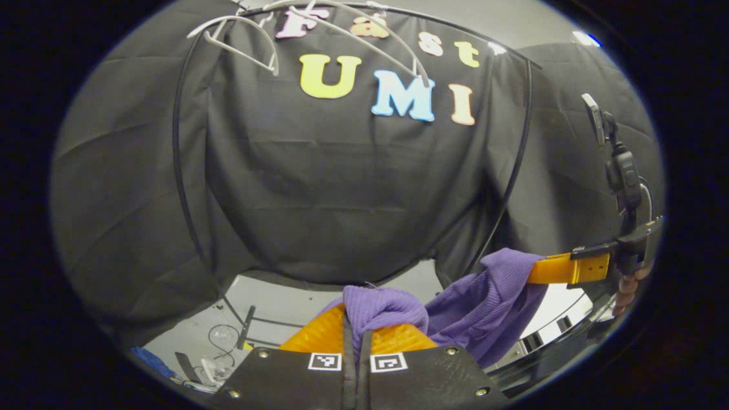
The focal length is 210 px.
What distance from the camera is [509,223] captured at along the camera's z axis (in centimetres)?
92.6

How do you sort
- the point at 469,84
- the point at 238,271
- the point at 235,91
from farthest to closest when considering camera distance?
the point at 238,271 → the point at 469,84 → the point at 235,91

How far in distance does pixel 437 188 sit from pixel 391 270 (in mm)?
688

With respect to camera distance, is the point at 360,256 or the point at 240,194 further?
the point at 360,256

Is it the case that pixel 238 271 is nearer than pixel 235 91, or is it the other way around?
pixel 235 91

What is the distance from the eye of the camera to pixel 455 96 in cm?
96.4

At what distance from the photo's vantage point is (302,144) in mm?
945

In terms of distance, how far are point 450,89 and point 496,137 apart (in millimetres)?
435

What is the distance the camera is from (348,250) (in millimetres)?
1200

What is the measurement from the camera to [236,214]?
1.024 m

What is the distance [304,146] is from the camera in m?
0.949

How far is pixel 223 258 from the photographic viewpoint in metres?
1.039

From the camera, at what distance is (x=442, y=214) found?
124.9cm

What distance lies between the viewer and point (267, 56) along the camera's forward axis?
0.730 metres

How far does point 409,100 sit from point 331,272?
1.238 metres

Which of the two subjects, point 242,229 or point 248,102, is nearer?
point 248,102

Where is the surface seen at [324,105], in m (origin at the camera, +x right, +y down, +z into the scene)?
(-0.189, -0.553, 0.895)

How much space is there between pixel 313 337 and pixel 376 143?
102.6cm

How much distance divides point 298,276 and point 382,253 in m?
0.564

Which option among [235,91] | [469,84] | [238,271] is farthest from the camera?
[238,271]

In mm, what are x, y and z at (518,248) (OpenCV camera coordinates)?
(865, 281, 894)

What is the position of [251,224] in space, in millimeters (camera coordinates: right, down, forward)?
(-652, 133, 1062)

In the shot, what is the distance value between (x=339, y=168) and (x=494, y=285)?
0.949m
